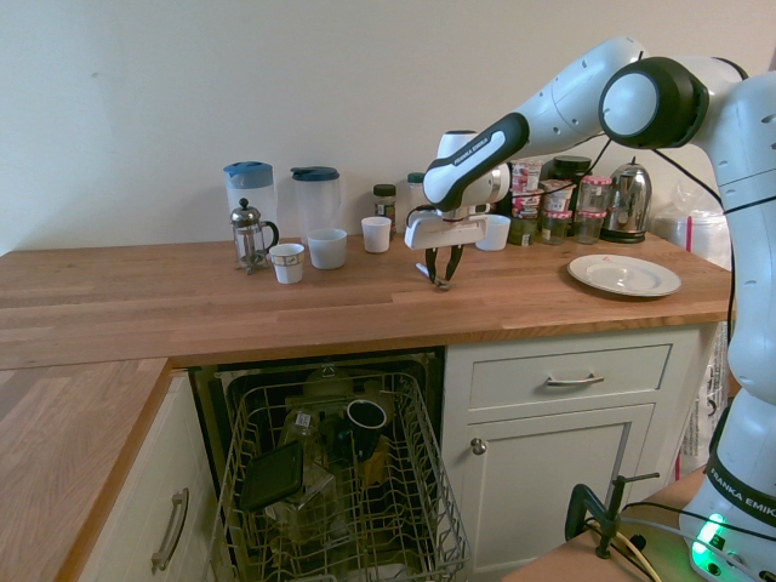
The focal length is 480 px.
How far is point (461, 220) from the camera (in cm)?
107.0
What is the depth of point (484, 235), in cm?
112.6
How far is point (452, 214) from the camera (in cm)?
103.5
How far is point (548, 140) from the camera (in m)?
0.749
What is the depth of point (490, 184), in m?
0.918
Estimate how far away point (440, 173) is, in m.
0.882
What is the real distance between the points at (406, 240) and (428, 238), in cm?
4.9
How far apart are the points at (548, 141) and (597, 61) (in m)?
0.128
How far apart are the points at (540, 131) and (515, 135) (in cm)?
3.6
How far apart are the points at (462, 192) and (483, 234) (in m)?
0.265
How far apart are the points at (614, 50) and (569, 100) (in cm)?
8.0
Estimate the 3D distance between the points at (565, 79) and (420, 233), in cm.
44.2
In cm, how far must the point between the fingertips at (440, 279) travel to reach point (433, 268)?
5.1
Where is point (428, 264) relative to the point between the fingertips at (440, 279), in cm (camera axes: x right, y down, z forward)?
-3.2, -3.3, -3.5
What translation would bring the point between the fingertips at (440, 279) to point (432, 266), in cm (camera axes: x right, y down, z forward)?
-2.4, -3.0, -4.4
